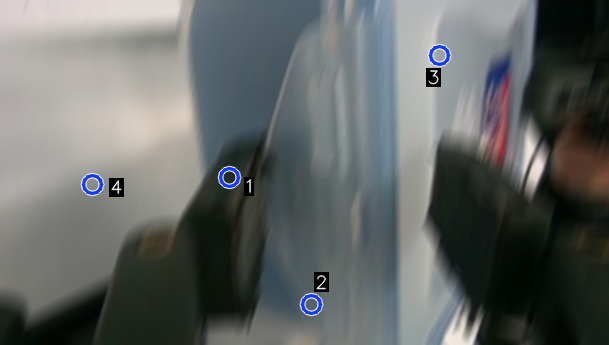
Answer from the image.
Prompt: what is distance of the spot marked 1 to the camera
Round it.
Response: Roughly 0.09m.

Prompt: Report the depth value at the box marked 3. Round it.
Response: Looks like 0.13m.

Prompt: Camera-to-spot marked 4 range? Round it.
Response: 0.13m.

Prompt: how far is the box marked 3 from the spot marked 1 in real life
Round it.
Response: Looks like 0.08m.

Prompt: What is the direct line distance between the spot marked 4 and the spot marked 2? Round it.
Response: About 0.08m.

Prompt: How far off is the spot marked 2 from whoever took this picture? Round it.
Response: Roughly 0.12m.

